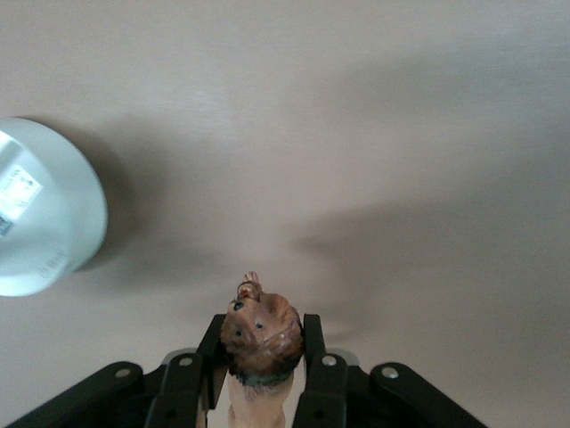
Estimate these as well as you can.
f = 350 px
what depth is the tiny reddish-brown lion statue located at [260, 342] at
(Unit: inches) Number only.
4.7

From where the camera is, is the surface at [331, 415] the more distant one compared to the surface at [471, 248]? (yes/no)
No.

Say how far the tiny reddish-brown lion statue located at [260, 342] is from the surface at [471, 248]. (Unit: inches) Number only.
6.8

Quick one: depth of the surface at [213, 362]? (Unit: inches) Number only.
5.0

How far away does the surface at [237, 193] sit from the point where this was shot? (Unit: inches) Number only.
9.2

